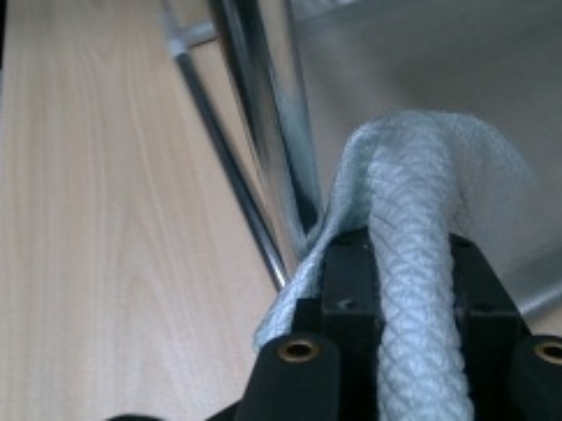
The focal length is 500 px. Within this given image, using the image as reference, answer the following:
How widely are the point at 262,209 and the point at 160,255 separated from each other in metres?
0.053

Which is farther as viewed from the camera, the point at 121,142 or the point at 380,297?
the point at 121,142

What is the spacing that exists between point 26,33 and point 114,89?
0.115 meters

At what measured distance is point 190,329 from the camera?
0.219m

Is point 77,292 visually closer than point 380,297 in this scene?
No

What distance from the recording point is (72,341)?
0.749 feet

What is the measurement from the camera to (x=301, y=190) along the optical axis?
0.126 m

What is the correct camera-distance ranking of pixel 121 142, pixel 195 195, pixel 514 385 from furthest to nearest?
pixel 121 142 → pixel 195 195 → pixel 514 385

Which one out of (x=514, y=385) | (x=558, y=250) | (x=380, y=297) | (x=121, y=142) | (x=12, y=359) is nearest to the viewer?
(x=514, y=385)

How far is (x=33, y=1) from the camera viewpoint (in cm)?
43.1

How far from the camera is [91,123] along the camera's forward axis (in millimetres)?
320

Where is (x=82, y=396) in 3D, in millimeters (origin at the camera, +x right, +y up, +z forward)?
(-79, -75, 211)

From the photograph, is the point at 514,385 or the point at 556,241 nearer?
the point at 514,385

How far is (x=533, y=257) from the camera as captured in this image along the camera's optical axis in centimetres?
20.2

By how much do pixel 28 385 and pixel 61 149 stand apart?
143 mm

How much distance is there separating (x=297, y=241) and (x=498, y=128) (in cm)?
16.8

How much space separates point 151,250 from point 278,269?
0.212 feet

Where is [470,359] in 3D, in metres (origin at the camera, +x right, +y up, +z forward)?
(0.029, -0.023, 0.072)

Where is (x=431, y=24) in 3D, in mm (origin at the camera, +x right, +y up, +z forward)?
(97, 119, 317)

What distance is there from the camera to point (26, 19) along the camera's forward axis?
1.357 feet

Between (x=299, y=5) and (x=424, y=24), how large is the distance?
91 mm

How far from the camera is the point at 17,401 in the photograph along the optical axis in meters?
0.216

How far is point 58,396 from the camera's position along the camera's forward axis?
0.213 m
